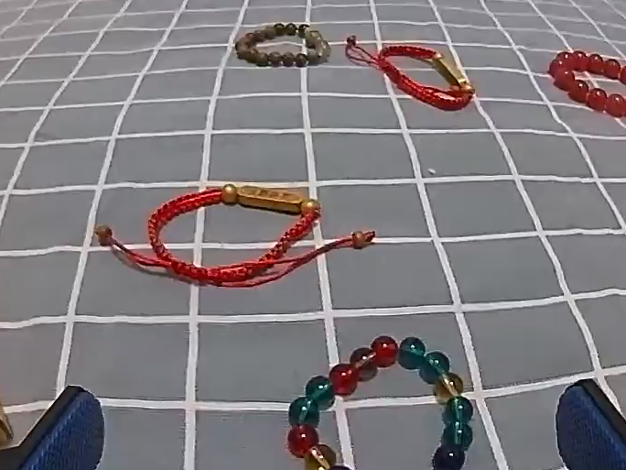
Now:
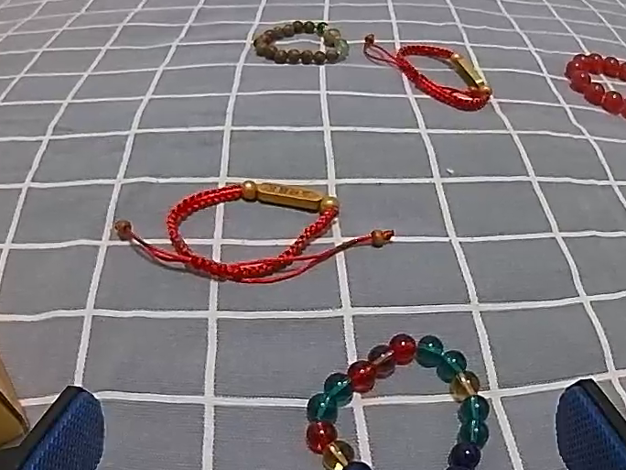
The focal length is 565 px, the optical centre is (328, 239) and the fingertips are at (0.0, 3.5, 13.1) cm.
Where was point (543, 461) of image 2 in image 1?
[528, 462]
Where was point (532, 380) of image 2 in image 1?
[516, 380]
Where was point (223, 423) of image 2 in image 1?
[205, 428]
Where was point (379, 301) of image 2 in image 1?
[360, 303]
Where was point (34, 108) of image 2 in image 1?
[16, 115]
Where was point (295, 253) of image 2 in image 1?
[276, 256]
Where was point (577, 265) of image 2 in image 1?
[561, 263]
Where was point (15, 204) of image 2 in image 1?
out of view
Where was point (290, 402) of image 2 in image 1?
[272, 406]
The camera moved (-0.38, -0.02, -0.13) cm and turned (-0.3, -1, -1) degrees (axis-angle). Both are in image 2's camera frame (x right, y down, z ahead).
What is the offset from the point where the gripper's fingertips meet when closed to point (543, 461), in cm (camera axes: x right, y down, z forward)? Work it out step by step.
In image 1: (528, 462)
Lens distortion: too large to triangulate
Depth by eye: about 16.7 cm
Right of the camera: about 7.1 cm
Down from the camera: about 7.4 cm
Offset = (right, down, depth) - fingertips = (7.1, 7.4, 16.7) - (0.0, 3.5, 13.1) = (7.1, 3.9, 3.6) cm
Between the fingers? no
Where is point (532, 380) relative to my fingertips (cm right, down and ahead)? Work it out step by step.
In image 1: (516, 380)
Lens distortion: too large to triangulate
Depth by eye: about 19.0 cm
Right of the camera: about 7.4 cm
Down from the camera: about 5.1 cm
Offset = (right, down, depth) - fingertips = (7.4, 5.1, 19.0) - (0.0, 3.5, 13.1) = (7.4, 1.6, 5.9) cm
Between the fingers? no
